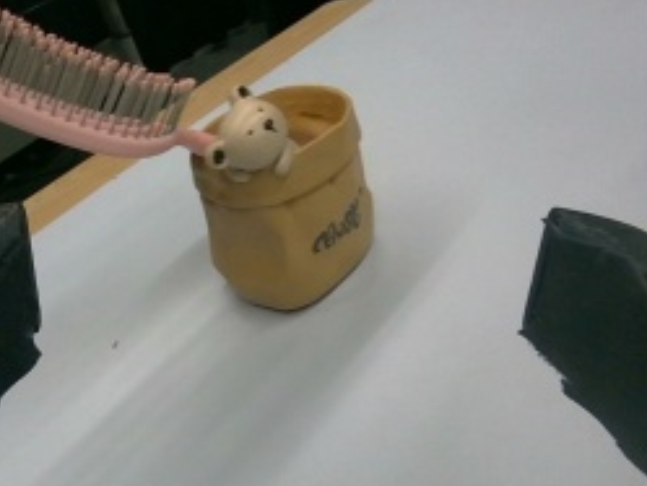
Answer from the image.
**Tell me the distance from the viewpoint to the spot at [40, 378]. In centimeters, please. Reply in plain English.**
It's roughly 26.2 centimetres from the lens.

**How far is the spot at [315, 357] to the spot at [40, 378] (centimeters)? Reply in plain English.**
Just about 13.9 centimetres.

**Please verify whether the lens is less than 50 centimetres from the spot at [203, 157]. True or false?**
True.

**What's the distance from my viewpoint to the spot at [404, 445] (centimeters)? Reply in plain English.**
I'd say 20.7 centimetres.

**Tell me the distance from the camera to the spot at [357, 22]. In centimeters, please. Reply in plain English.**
Roughly 55.7 centimetres.

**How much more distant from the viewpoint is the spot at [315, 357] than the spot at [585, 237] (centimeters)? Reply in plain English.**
About 15.6 centimetres further away.

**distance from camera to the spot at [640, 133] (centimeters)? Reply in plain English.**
It's about 32.9 centimetres away.

